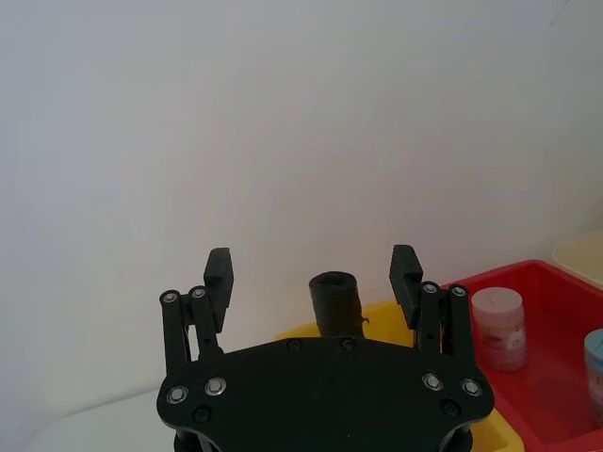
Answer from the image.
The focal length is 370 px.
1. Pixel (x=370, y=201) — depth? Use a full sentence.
Pixel (x=370, y=201) lies at roughly 49.5 centimetres from the camera.
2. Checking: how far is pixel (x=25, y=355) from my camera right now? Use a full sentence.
The depth of pixel (x=25, y=355) is 45.3 centimetres.
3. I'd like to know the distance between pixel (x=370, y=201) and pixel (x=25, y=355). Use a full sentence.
The estimated distance from pixel (x=25, y=355) to pixel (x=370, y=201) is 47.5 centimetres.
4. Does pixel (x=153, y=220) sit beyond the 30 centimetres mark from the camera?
Yep
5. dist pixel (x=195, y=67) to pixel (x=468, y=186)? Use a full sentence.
Pixel (x=195, y=67) and pixel (x=468, y=186) are 38.8 centimetres apart.
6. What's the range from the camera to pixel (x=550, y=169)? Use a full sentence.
Seen from the camera, pixel (x=550, y=169) lies at a depth of 53.7 centimetres.
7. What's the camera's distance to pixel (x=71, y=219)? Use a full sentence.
Along the camera's viewing axis, pixel (x=71, y=219) is 42.6 centimetres out.
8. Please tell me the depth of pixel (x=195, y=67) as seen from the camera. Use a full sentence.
From the viewpoint of this photo, pixel (x=195, y=67) is 40.2 centimetres away.
